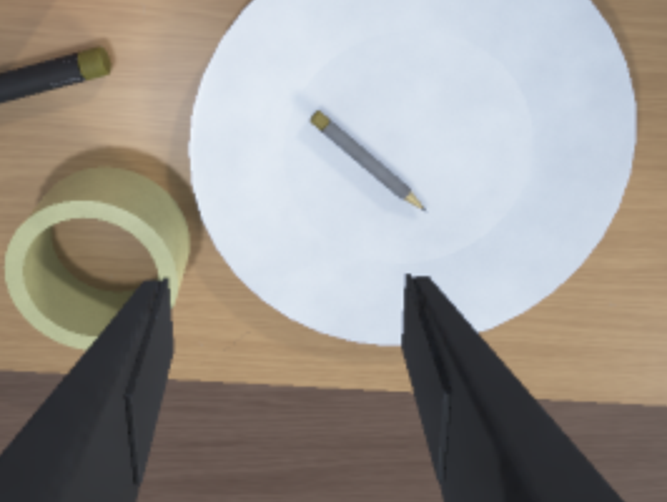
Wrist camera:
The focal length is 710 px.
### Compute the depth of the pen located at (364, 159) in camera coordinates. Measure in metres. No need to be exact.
0.40 m

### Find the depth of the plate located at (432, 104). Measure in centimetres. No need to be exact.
40 cm

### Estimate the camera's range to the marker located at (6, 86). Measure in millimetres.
365 mm

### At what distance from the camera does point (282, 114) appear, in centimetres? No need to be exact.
39 cm

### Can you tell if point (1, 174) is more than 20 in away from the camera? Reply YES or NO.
NO

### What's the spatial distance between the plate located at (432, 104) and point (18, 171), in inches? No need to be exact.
10 in

